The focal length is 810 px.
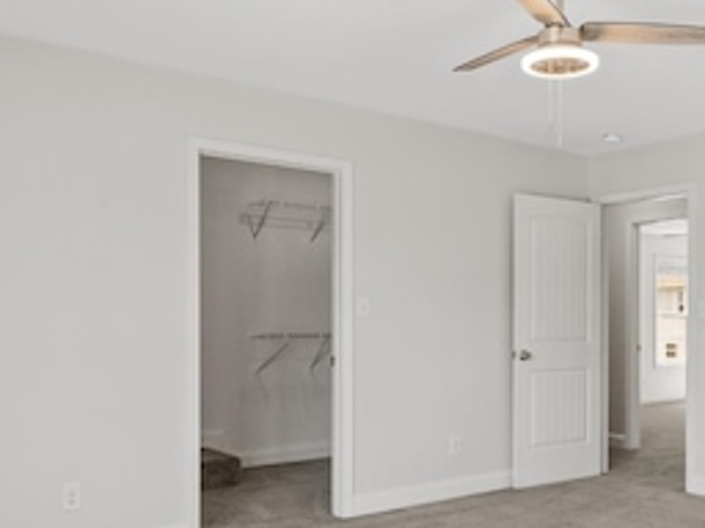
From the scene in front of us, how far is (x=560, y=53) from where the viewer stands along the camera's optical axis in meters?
2.82

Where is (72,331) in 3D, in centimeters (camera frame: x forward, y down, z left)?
(423, 33, 128)

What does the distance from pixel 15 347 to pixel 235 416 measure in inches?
122

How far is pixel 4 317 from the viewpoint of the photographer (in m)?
4.09

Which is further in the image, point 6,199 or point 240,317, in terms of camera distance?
point 240,317

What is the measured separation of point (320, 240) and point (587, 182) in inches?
99.8

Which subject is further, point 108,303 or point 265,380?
point 265,380

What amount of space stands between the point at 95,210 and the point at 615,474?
3.99 metres

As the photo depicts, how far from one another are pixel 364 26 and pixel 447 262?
2.06 metres

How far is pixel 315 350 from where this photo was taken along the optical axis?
24.5 feet

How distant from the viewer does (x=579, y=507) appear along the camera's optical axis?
4870 mm

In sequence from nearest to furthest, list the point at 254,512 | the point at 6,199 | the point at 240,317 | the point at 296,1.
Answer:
the point at 296,1
the point at 6,199
the point at 254,512
the point at 240,317

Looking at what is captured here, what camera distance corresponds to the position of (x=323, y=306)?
7.55 m

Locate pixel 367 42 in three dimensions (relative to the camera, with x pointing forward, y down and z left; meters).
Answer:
(3.91, -1.02, -0.10)

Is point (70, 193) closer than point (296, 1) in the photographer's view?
No

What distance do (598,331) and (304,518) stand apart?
2567mm

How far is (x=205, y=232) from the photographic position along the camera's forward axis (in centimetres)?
703

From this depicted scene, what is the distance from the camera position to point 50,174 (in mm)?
4233

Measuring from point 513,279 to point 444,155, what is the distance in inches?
38.5

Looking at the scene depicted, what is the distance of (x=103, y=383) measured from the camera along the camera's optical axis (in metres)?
4.28

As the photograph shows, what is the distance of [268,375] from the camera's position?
7.23 metres

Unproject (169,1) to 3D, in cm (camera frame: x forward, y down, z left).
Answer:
(360, -106, 70)

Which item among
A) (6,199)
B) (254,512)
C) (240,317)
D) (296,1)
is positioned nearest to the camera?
(296,1)
